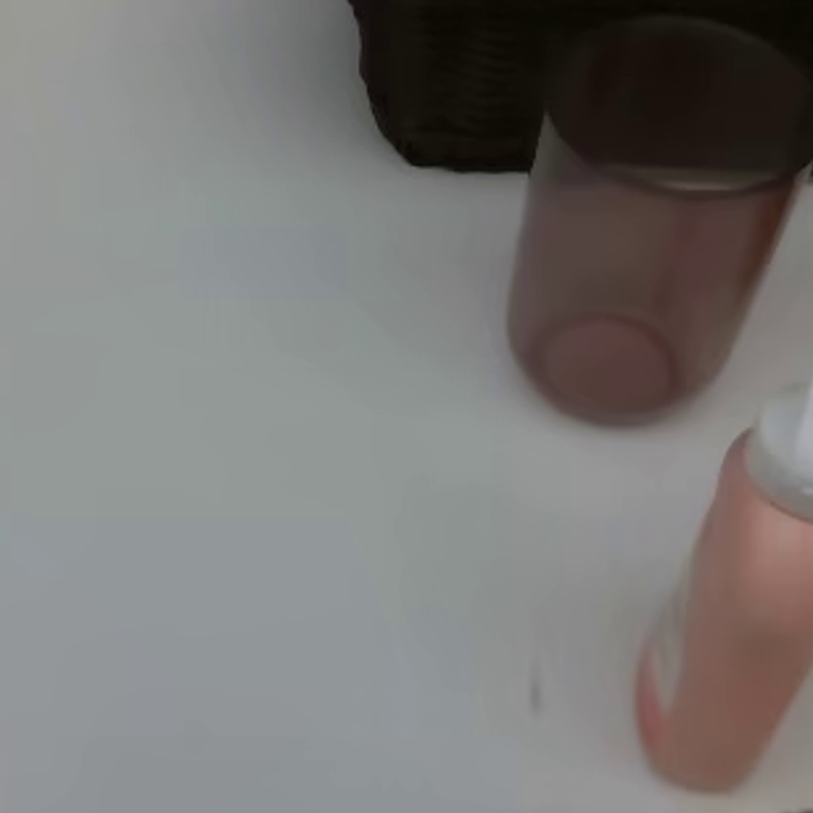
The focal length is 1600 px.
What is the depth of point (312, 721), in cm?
41.5
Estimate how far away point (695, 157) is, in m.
0.39
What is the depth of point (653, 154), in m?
0.40
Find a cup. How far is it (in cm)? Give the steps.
Pixel: (682, 125)
Edge pixels: (575, 411), (720, 23)
Apparent size = √((720 - 575)² + (411 - 23)²) = 414 px
Real size ≈ 11.1 cm
Distance = focal length · real size / apparent size = 1600 · 11.1 / 414 = 42.9 cm
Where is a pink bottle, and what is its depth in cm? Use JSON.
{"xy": [780, 560], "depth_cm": 33.1}
